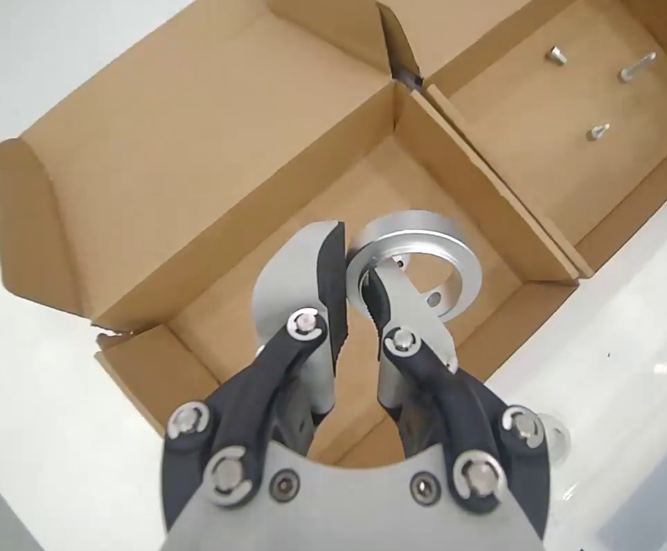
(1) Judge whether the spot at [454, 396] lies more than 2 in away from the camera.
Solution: yes
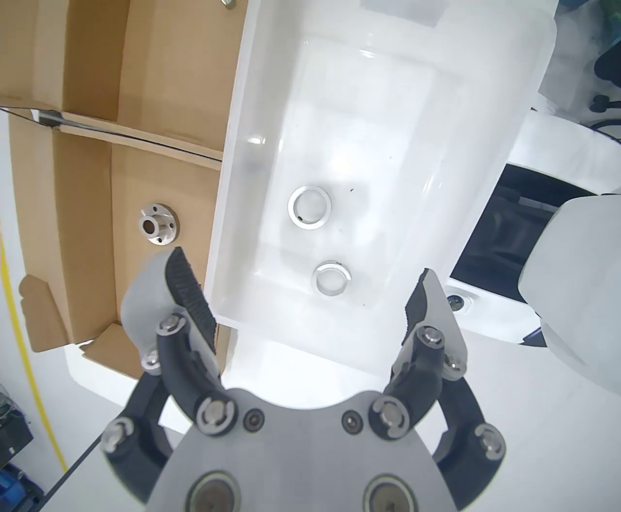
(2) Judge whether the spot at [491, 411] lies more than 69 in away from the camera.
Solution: no
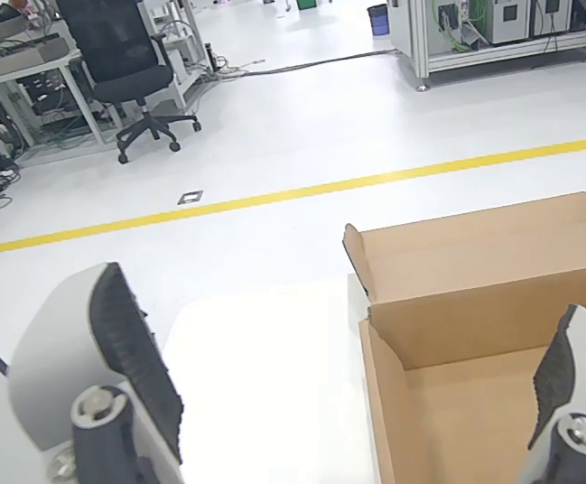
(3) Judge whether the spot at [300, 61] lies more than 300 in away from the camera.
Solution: no
